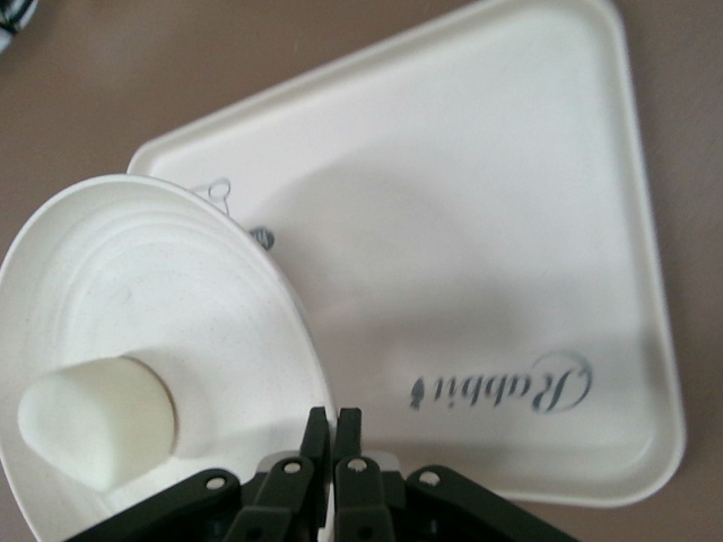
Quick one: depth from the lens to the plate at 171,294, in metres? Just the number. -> 0.196
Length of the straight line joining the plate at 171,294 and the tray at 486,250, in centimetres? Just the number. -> 14.5
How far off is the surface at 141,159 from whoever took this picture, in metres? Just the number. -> 0.307
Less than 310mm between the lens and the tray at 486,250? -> yes
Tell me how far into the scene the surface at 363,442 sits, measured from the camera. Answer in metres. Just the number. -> 0.237
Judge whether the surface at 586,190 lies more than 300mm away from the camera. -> no
